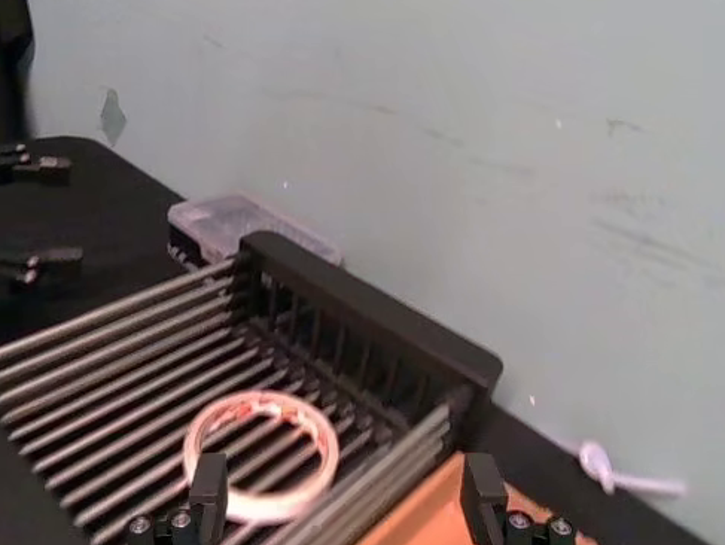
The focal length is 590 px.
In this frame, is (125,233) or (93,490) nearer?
(93,490)

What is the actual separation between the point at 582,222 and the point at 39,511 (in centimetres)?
33.6

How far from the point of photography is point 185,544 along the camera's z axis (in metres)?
0.144

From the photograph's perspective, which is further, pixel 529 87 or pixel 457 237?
pixel 457 237

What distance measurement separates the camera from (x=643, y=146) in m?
0.345

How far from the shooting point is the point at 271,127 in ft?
1.818

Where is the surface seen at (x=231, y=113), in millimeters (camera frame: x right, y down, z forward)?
(-133, -160, 590)

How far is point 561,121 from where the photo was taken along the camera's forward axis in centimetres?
37.2

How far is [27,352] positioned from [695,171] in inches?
15.27

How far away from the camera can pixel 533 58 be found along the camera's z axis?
373 millimetres

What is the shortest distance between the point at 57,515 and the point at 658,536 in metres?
0.348

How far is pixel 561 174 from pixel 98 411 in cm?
33.2

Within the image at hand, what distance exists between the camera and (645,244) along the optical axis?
0.360 m

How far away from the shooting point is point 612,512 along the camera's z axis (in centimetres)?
38.1

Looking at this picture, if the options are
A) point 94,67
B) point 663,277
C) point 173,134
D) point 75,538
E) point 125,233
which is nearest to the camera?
point 75,538

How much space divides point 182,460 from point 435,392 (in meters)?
0.159

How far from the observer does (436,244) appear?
18.22 inches

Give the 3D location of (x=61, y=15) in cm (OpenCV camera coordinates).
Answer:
(-40.8, -34.9, 78.0)

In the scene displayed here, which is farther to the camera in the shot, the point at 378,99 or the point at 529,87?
the point at 378,99

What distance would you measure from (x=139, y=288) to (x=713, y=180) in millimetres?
435

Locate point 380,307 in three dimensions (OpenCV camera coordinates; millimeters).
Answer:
(11, 23, 386)

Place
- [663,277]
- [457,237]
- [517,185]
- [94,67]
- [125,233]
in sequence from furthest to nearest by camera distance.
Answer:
[94,67] → [125,233] → [457,237] → [517,185] → [663,277]

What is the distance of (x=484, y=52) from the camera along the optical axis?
15.47 inches
